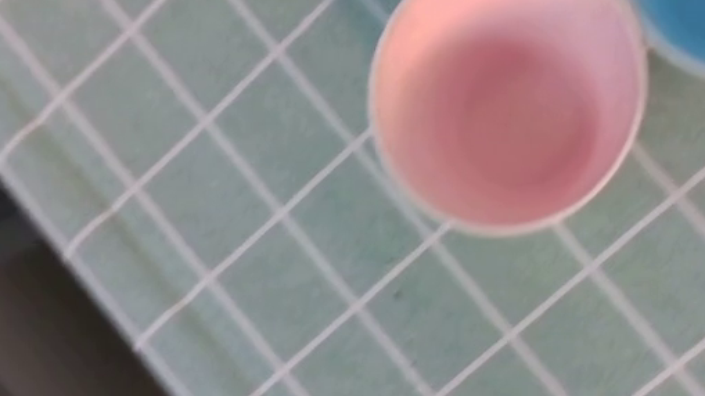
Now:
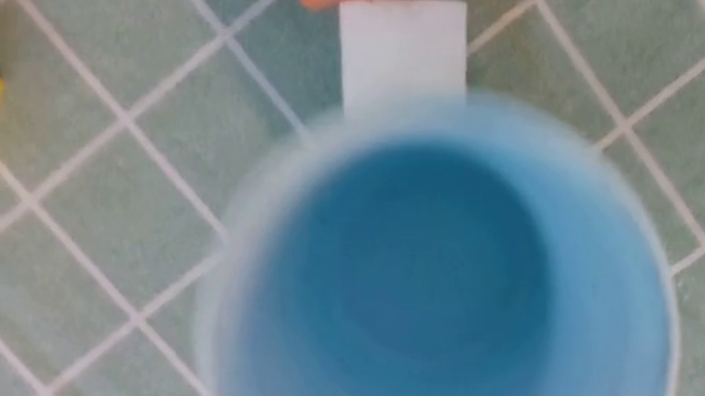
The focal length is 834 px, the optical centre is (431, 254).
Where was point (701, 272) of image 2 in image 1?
out of view
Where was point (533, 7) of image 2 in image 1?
out of view
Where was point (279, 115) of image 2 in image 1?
out of view
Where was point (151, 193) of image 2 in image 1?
out of view
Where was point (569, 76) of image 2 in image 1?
out of view
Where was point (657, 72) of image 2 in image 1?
out of view
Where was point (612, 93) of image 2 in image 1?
out of view
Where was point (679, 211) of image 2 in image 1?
out of view
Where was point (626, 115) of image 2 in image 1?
out of view
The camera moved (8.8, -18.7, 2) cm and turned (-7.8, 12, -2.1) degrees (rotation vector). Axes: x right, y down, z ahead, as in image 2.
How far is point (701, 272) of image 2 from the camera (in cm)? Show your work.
In image 1: out of view, so can't triangulate
Estimated depth ≈ 29.3 cm
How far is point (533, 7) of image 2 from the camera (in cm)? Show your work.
In image 1: out of view, so can't triangulate
Estimated depth ≈ 27.0 cm
